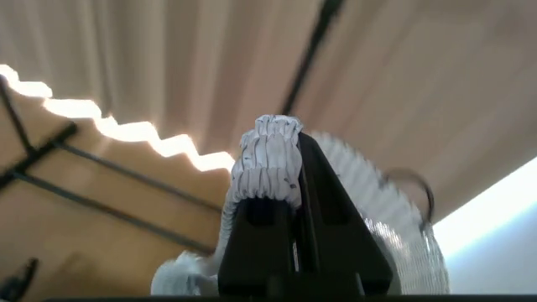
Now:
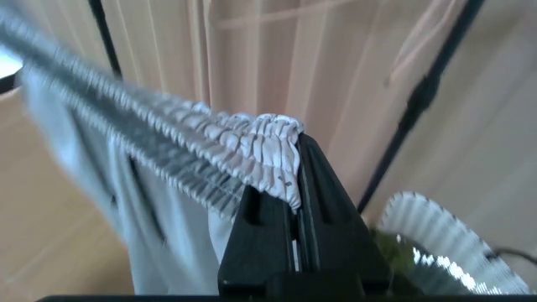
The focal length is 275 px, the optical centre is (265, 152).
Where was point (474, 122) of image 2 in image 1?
[376, 67]
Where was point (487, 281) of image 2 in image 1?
[379, 208]
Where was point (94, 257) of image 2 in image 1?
out of view
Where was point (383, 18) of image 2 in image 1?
out of view
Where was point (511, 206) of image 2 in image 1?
[400, 149]
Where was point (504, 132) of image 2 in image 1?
[399, 77]
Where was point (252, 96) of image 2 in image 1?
[158, 33]
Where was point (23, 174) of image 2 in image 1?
out of view
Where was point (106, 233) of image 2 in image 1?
out of view
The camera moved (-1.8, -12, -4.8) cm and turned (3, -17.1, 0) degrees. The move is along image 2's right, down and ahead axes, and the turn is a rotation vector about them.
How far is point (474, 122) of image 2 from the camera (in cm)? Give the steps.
Match in image 1: (376, 67)
Lens distortion: small
With the camera's turn undone = (376, 67) rotated by (-3, 17.1, 0) degrees = (485, 68)
Parallax in y = 68 - 122 = -54 px
Pixels from centre = 68 - 152 = -84 px
Depth = (focal length × move down - pixels from centre × move ahead) / parallax = (275 × (-12) - (-84) × (-4.8)) / (-54) = (-3300 - 403.2) / (-54) = -3703.2 / (-54) = 68.6 cm
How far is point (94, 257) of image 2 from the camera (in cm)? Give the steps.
Match in image 1: out of view, so can't triangulate
Estimated depth ≈ 91.6 cm
